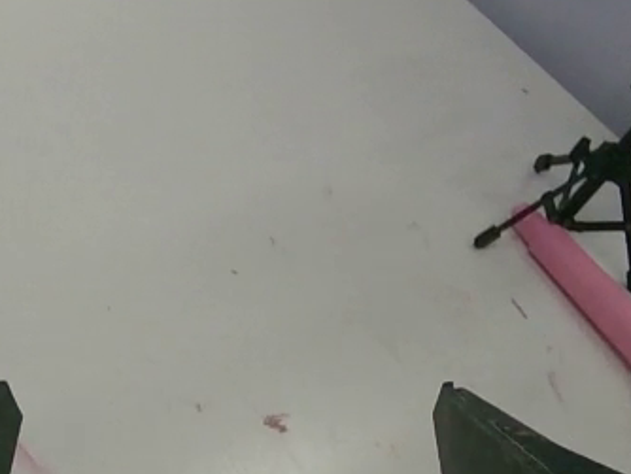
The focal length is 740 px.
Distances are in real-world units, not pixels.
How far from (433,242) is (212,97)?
0.748 feet

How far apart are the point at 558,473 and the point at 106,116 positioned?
1.797ft

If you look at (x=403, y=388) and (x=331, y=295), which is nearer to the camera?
(x=403, y=388)

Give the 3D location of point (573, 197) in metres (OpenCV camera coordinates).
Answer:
(0.220, -0.032, 0.659)

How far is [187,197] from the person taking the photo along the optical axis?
1.848ft

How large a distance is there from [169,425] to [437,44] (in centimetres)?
57.2

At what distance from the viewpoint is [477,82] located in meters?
0.82

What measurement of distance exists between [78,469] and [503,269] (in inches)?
15.31

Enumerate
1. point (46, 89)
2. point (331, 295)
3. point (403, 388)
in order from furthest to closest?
point (46, 89)
point (331, 295)
point (403, 388)

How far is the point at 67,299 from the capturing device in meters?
0.47

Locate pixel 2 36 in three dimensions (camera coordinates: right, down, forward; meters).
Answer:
(-0.260, -0.166, 0.613)

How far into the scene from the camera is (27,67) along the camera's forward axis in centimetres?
59.8

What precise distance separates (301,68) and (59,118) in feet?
0.83

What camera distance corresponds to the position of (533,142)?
78.2 centimetres

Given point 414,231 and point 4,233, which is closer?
point 4,233

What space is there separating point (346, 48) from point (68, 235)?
394mm

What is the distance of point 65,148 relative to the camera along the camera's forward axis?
553 millimetres

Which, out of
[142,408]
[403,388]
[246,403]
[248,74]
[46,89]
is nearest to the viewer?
[142,408]

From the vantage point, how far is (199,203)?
56.3 cm

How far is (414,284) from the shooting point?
58.6 cm

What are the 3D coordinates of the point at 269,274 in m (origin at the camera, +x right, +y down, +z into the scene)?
(-0.034, 0.028, 0.539)

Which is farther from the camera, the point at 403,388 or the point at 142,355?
the point at 403,388

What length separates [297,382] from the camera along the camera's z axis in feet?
1.59
